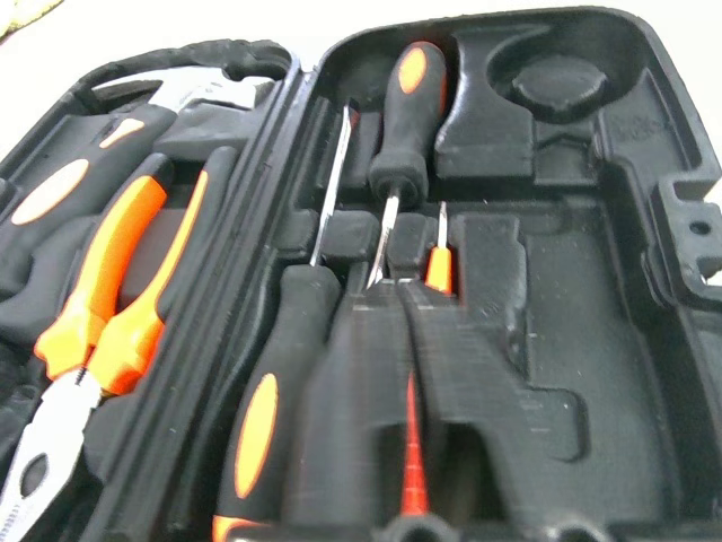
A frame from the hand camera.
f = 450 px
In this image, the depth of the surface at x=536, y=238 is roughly 6 in.
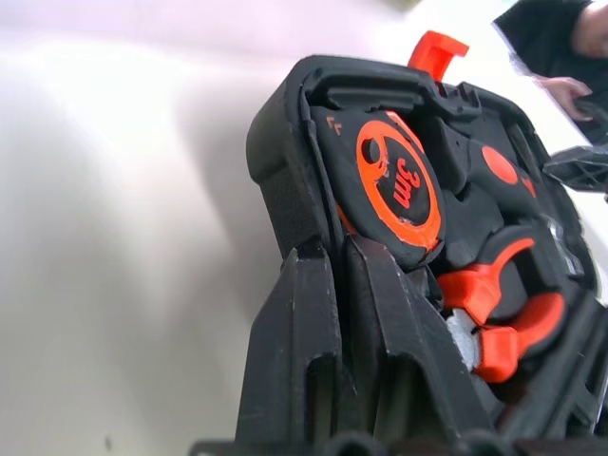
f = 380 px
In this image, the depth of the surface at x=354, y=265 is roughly 3 in.
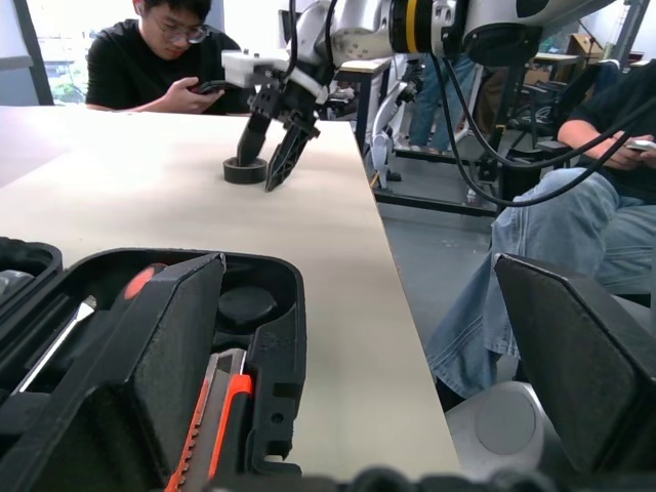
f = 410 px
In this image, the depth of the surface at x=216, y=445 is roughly 6 in.
